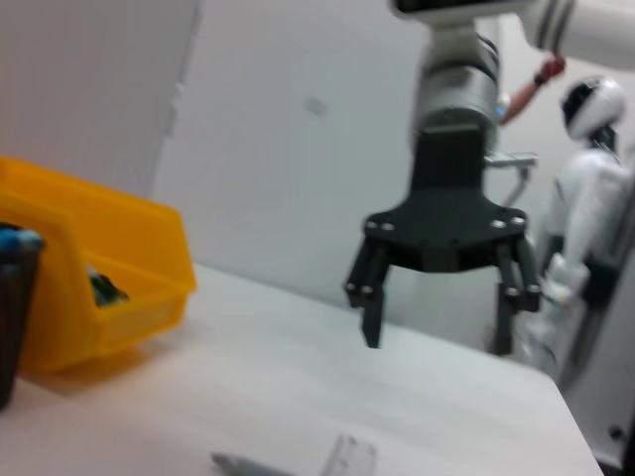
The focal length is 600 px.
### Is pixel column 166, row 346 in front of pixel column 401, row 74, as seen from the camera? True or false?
true

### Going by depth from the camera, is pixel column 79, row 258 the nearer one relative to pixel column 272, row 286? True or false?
true

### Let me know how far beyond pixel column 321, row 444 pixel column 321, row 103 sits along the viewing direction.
about 0.401 m

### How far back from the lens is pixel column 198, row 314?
about 0.658 m

